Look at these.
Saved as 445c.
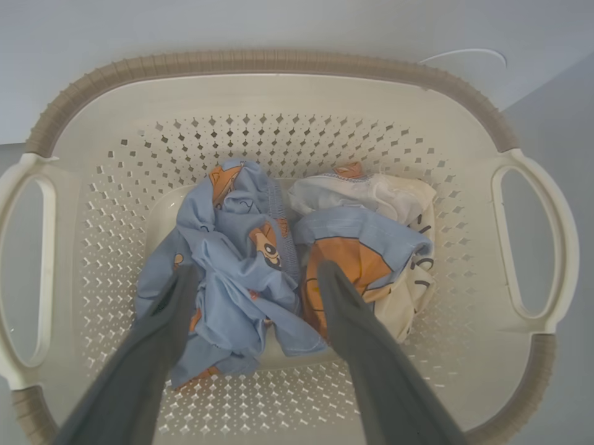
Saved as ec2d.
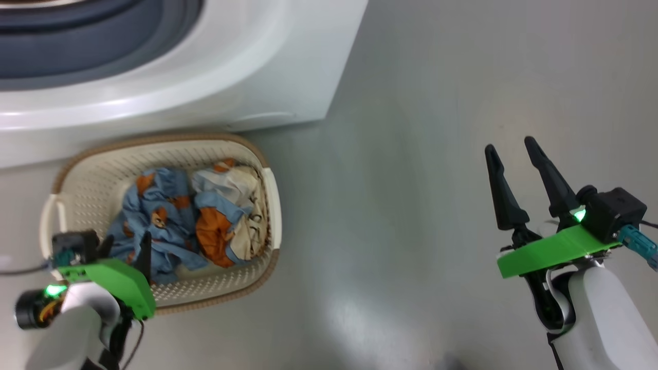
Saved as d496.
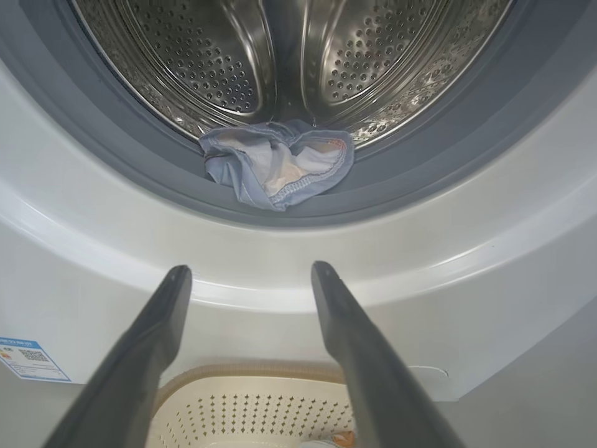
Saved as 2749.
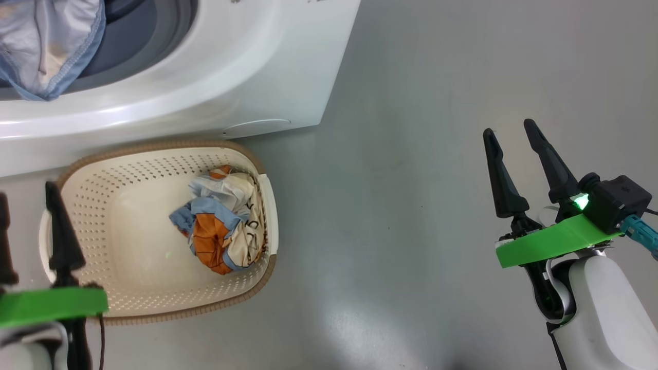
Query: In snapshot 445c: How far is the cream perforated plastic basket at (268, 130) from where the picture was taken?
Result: About 22.9 centimetres
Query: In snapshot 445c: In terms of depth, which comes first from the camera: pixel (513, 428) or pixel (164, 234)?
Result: Pixel (513, 428)
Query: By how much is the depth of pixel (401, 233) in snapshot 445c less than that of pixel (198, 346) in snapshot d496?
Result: 6.9 centimetres
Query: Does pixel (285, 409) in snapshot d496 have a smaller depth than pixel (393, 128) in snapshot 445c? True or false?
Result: False
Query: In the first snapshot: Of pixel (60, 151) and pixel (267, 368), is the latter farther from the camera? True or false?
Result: True
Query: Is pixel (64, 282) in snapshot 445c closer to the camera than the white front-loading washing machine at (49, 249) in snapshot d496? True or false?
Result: True
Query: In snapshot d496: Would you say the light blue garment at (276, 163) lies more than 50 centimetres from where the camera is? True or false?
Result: False
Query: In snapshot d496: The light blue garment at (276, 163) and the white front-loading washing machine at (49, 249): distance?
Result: About 17.2 centimetres
